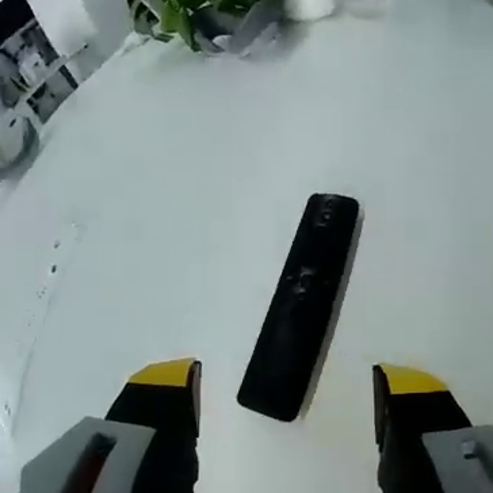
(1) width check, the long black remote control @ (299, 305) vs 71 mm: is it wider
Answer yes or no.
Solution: no
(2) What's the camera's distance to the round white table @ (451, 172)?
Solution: 19.9 cm
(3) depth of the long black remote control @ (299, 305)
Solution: 17.1 cm
